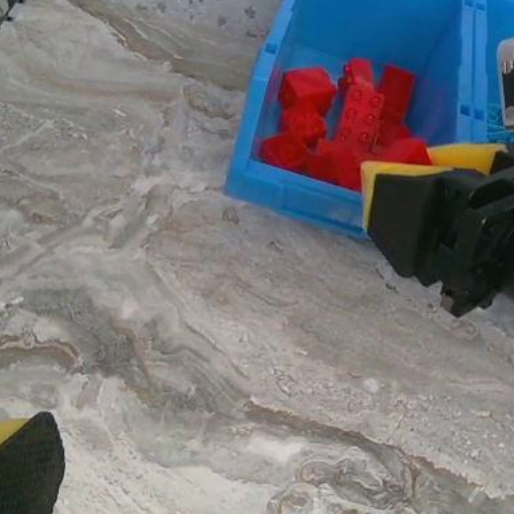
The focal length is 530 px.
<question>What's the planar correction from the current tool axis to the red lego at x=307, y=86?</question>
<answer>Move the gripper 0.8 inches right and 0.1 inches up.</answer>
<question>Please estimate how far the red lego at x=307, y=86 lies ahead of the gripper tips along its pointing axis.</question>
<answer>Around 16.1 inches to go.</answer>
